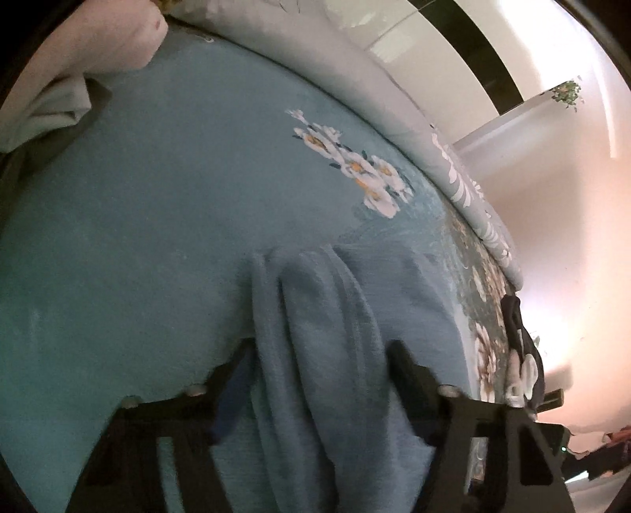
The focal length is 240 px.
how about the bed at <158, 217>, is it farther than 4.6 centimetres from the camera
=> Yes
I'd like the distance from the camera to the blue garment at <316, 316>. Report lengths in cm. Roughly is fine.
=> Its depth is about 12 centimetres.
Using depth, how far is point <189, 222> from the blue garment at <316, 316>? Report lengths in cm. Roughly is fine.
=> 9 centimetres
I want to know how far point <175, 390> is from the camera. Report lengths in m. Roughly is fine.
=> Around 0.09 metres.
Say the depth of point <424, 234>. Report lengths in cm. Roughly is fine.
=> It's 34 centimetres away.
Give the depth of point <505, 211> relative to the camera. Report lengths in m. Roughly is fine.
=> Approximately 2.00 metres.
